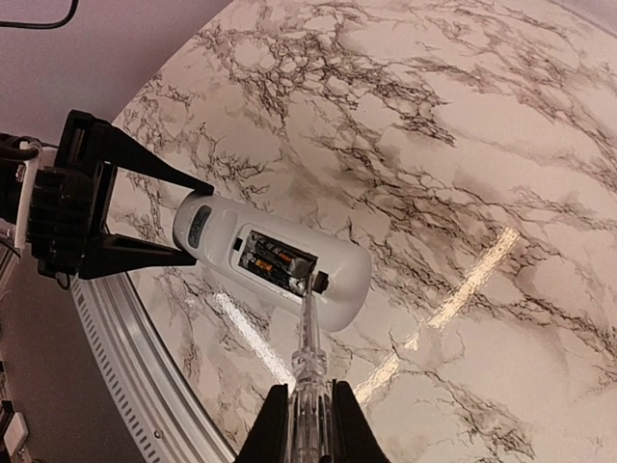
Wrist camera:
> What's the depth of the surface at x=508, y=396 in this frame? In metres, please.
0.219
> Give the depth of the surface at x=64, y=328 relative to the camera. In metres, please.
0.443
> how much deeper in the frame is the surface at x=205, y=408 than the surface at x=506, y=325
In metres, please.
0.074
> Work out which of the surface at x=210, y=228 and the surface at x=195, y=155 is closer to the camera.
surface at x=210, y=228
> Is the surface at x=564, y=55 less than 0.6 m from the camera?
Yep.
